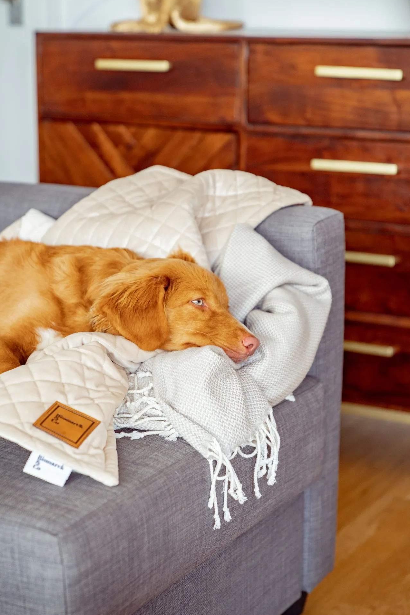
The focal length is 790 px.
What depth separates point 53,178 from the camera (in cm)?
320

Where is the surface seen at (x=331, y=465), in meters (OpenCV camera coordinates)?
(0.30, 0.37, 1.88)

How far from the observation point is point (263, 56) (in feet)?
8.91

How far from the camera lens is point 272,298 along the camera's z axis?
1.68 meters

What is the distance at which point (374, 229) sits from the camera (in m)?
2.69

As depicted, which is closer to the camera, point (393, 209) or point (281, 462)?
point (281, 462)

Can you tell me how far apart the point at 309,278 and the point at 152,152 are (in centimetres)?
142

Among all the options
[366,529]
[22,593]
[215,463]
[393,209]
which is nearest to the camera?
[22,593]

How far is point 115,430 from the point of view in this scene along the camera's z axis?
1.42 m

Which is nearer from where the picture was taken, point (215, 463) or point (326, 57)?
point (215, 463)

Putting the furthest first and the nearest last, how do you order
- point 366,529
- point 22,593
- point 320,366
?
1. point 366,529
2. point 320,366
3. point 22,593

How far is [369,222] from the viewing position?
2692 millimetres

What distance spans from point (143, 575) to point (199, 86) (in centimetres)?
202

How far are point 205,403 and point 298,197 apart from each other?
78cm

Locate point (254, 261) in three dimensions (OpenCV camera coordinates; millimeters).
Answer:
(108, -100, 1734)

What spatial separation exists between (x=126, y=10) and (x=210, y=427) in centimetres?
280

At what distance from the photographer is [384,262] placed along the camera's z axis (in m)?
2.68

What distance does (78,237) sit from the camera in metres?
1.85

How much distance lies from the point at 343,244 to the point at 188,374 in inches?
26.0

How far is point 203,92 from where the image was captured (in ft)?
9.30

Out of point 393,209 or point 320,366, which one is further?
point 393,209

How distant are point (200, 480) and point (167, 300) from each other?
40 cm

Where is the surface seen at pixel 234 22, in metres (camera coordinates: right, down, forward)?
(0.12, -1.19, 3.30)
